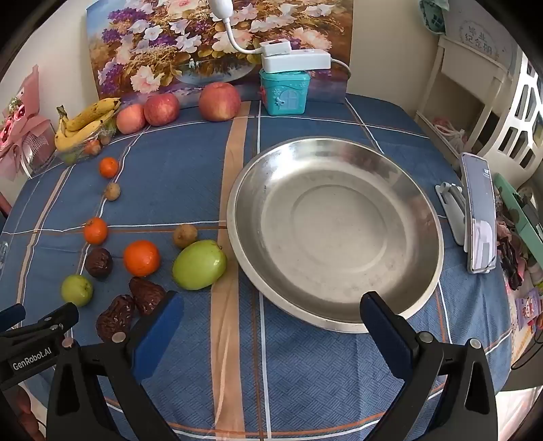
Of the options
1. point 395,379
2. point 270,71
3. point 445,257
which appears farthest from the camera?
point 270,71

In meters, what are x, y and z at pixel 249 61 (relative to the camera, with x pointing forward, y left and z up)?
(0.306, 0.041, 0.338)

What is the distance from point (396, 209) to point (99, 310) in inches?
14.65

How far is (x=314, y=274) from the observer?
0.189 metres

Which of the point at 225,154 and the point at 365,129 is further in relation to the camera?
the point at 365,129

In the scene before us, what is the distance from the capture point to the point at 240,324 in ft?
0.541

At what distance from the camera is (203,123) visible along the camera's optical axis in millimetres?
323

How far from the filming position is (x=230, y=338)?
15.9 cm

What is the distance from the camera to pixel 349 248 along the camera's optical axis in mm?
203

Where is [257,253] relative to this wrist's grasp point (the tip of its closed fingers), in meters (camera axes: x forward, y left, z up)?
(0.055, 0.013, 0.018)

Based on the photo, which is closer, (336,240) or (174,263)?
(174,263)

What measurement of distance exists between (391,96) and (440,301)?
0.523m

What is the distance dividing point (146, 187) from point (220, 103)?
180 mm

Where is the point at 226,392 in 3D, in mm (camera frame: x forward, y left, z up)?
(133, 36, -132)

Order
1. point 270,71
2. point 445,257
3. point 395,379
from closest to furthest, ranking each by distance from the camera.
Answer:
point 395,379
point 445,257
point 270,71

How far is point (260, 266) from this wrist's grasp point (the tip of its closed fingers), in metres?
0.047

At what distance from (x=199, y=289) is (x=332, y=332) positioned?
12.5 cm

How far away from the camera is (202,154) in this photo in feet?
0.888

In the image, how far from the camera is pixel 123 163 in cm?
27.8

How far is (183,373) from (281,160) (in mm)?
249

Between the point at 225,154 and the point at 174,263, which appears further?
the point at 225,154

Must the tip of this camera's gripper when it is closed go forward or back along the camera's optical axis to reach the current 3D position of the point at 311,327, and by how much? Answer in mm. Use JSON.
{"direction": "forward", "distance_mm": 34}

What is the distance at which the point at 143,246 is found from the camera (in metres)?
0.173

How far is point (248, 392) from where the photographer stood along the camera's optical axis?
0.438ft

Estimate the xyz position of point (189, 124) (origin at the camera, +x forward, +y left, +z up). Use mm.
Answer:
(325, 150, 200)

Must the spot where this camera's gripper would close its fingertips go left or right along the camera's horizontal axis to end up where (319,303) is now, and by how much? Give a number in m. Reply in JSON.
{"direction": "right", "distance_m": 0.041}

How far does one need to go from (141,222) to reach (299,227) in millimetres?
187
